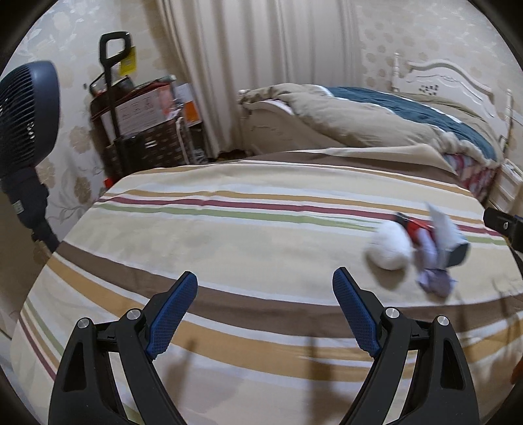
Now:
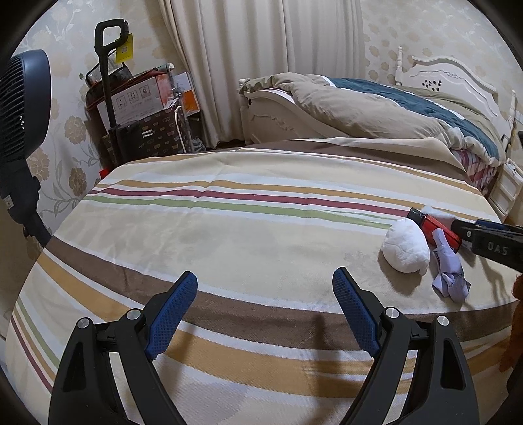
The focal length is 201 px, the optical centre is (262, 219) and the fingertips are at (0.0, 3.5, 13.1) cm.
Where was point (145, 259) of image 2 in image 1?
[154, 260]
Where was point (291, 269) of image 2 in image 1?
[284, 268]
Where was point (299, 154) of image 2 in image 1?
[295, 165]
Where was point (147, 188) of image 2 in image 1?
[154, 197]
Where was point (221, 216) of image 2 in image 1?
[223, 223]
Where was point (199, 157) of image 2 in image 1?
[201, 168]
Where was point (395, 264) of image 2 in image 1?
[379, 262]
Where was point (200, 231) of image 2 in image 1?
[204, 236]
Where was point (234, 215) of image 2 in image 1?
[235, 221]
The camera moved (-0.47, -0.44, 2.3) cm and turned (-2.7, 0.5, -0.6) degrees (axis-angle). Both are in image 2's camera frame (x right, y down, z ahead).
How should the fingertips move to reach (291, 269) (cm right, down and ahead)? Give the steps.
Match in image 1: (284, 268)
Lens distortion: small
With the camera's turn undone = (284, 268) rotated by (2.7, -0.5, 0.6) degrees = (282, 258)
Parallax in y = 258 - 269 = -11 px
Pixels from centre = 258 - 219 = 39 px
Depth = (focal length * move down - pixels from centre * move ahead) / parallax = (201 * (-0.44) - 39 * 2.3) / (-11) = (-88.44 - 89.7) / (-11) = -178.14 / (-11) = 16.2 cm
Right of the camera = (x - centre x) * depth / focal length = (291 - 262) * 16.2 / 201 = 2.3 cm
Down from the camera = (y - centre y) * depth / focal length = (269 - 219) * 16.2 / 201 = 4.0 cm
Offset = (right, down, depth) - fingertips = (2.3, 4.0, 16.2) - (0.0, 3.5, 13.1) = (2.3, 0.5, 3.1) cm
Is that point where the fingertips would close? no
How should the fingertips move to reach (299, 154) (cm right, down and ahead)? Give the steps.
Match in image 1: (295, 165)
Lens distortion: small
With the camera's turn undone = (295, 165) rotated by (2.7, -0.5, 0.6) degrees = (294, 155)
Parallax in x = 294 - 299 = -5 px, too small to triangulate
Estimated depth ≈ 28.7 cm
Right of the camera ≈ 5.5 cm
Down from the camera ≈ -9.9 cm
Offset = (right, down, depth) - fingertips = (5.5, -9.9, 28.7) - (0.0, 3.5, 13.1) = (5.5, -13.4, 15.6) cm
Is that point where the fingertips would close? no
